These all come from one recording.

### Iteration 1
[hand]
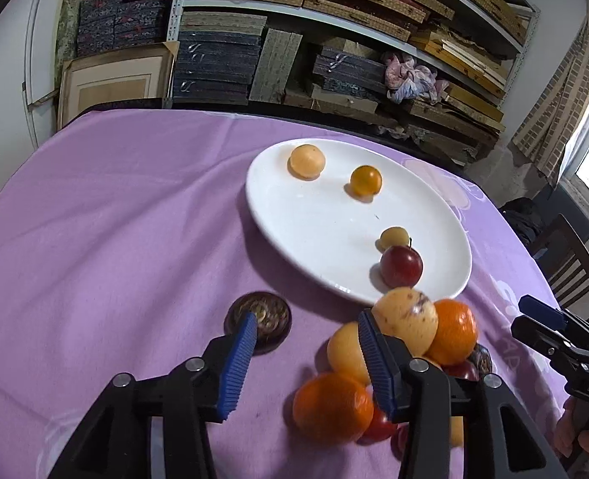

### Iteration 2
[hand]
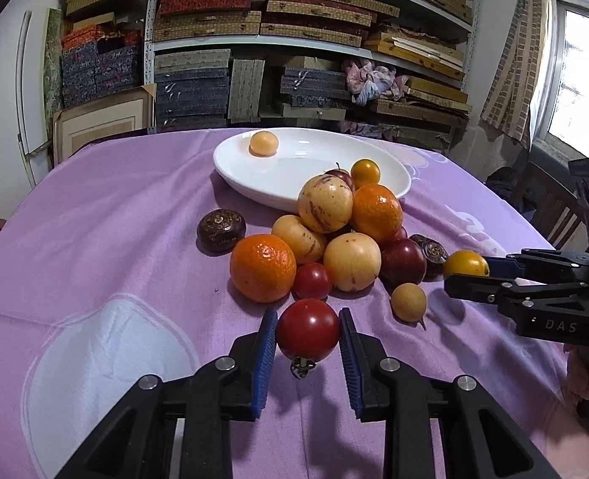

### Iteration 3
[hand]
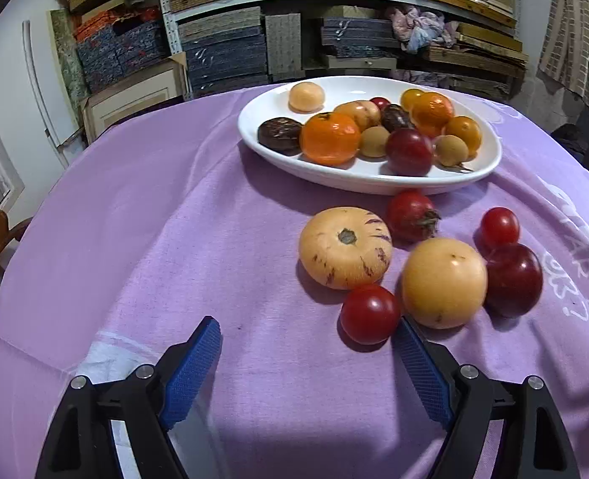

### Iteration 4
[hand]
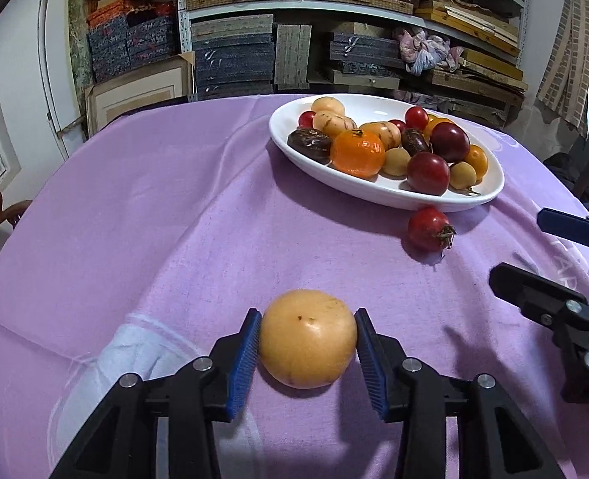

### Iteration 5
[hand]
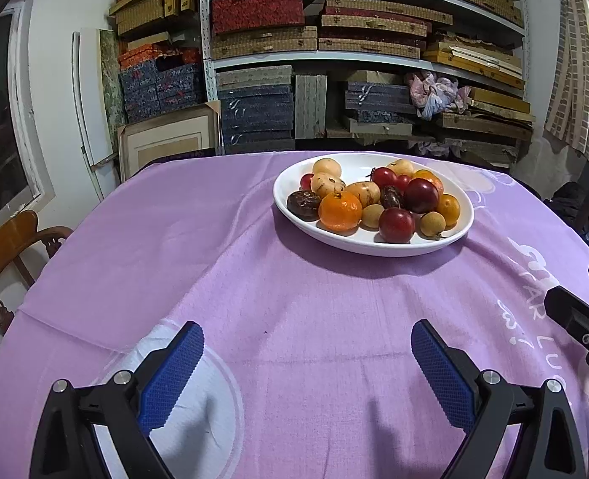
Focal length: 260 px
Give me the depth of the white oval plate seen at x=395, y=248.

8.5 inches

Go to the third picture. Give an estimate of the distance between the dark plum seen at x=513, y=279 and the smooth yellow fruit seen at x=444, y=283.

1.7 inches

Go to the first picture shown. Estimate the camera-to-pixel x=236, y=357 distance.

3.3 inches

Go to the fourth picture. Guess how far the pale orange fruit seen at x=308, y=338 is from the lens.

3.8 inches

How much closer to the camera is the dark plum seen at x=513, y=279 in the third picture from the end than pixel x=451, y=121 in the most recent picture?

38.1 inches

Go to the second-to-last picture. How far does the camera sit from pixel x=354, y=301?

5.8 inches

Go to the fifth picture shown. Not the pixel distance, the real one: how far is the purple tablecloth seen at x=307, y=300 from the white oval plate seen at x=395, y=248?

3.6 inches

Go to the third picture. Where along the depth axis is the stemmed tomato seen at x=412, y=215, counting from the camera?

5.3 inches

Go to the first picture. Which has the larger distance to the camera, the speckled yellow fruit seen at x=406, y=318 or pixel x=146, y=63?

pixel x=146, y=63

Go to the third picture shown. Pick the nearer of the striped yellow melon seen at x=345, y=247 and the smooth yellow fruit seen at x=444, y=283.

the smooth yellow fruit

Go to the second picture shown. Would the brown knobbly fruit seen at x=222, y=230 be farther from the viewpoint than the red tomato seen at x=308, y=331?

yes

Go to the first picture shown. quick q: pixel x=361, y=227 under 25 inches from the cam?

yes

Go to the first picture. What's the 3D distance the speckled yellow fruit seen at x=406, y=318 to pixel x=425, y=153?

56.6 inches

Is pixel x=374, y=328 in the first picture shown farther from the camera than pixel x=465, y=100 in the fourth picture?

no

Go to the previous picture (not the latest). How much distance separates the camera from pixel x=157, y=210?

8.1 inches

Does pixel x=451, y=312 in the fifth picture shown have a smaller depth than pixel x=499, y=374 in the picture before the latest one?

no

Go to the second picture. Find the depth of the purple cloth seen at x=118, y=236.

8.6 inches

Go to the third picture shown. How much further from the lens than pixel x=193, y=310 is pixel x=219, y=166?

2.5 inches

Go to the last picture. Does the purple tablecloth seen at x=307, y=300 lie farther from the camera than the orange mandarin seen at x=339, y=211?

no

